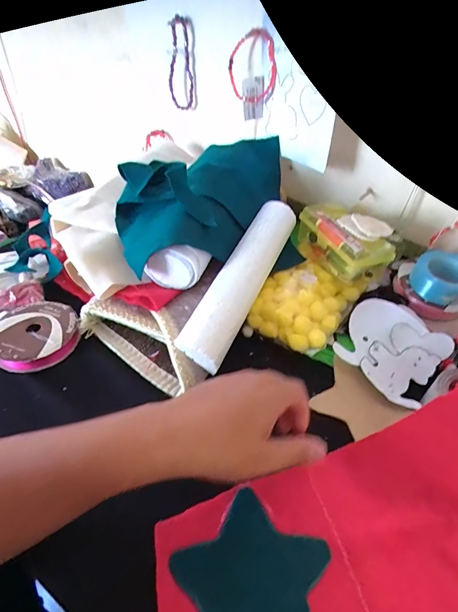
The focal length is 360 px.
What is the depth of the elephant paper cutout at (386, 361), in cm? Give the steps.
Edge pixels: (348, 319), (448, 388)
True size ≈ 13.8 cm
Apparent size = √((448 − 348)² + (388 − 319)²) = 121 px
Depth = focal length × true size / apparent size = 360 × 13.8 / 121 = 41.1 cm
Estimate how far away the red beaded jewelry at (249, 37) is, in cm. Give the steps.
Edge pixels: (253, 28), (261, 101)
True size ≈ 10.6 cm
Apparent size = √((261 − 253)² + (101 − 28)²) = 73 px
Depth = focal length × true size / apparent size = 360 × 10.6 / 73 = 52.3 cm
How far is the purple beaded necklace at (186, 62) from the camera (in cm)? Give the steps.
Edge pixels: (181, 15), (182, 110)
True size ≈ 15.4 cm
Apparent size = √((182 − 181)² + (110 − 15)²) = 95 px
Depth = focal length × true size / apparent size = 360 × 15.4 / 95 = 58.4 cm
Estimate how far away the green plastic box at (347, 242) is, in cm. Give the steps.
Edge pixels: (298, 230), (395, 258)
True size ≈ 13.4 cm
Apparent size = √((395 − 298)² + (258 − 230)²) = 101 px
Depth = focal length × true size / apparent size = 360 × 13.4 / 101 = 47.8 cm
